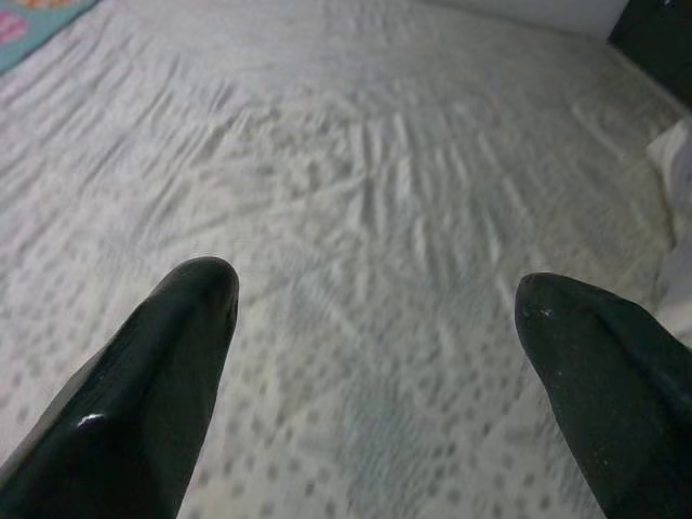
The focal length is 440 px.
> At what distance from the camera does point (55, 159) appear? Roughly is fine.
Approximately 46cm.
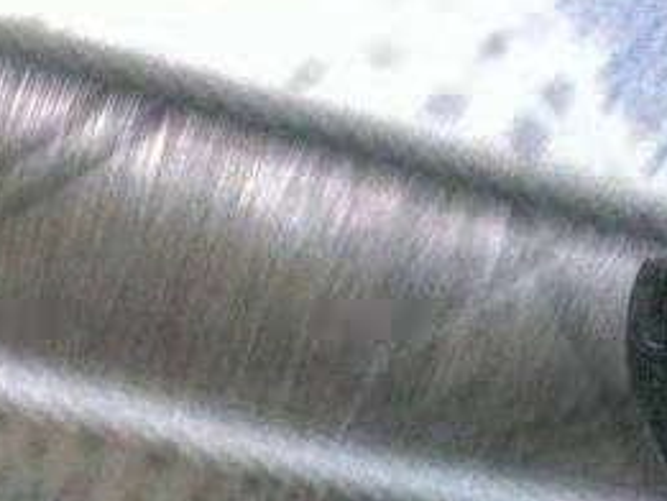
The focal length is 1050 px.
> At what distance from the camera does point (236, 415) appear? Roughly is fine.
Approximately 21cm.
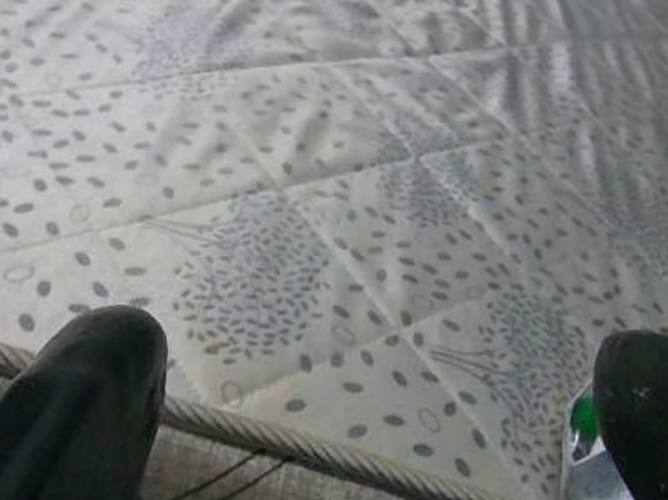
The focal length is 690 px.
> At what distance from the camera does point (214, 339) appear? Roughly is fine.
Approximately 28cm.
